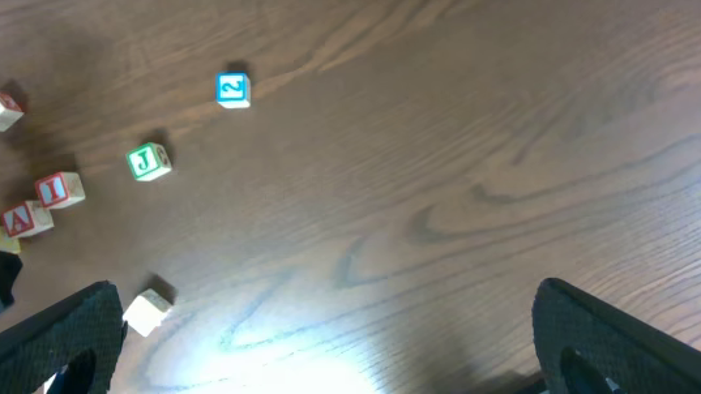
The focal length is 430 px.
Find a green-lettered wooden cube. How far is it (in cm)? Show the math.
Pixel: (149, 163)
Opposite edges: (132, 170), (166, 153)
Apparent size = sqrt((166 - 132)**2 + (170 - 153)**2) = 38 px
Physical size ~ 3.7 cm
Distance from the camera = focal length * physical size / apparent size = 430 * 3.7 / 38 = 41.9 cm
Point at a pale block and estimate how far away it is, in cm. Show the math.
Pixel: (28, 218)
Opposite edges: (20, 203), (32, 235)
Apparent size = sqrt((32 - 20)**2 + (235 - 203)**2) = 34 px
Physical size ~ 3.5 cm
Distance from the camera = focal length * physical size / apparent size = 430 * 3.5 / 34 = 44.3 cm
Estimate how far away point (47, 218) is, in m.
0.448
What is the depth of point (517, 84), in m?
0.458
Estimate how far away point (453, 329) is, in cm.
43.9
